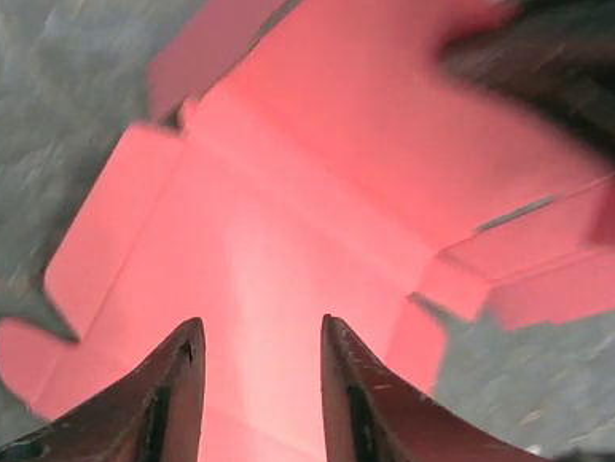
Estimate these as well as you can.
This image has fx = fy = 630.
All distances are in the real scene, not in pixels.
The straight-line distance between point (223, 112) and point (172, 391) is 14.3 cm.
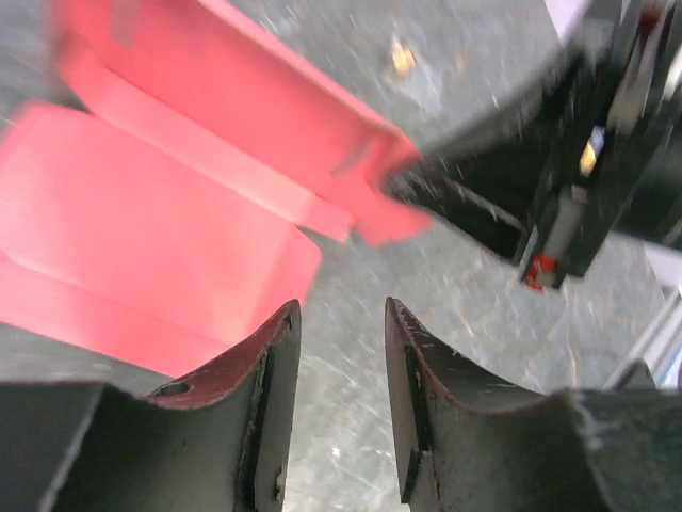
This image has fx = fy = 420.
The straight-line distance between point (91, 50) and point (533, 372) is 39.7 cm.
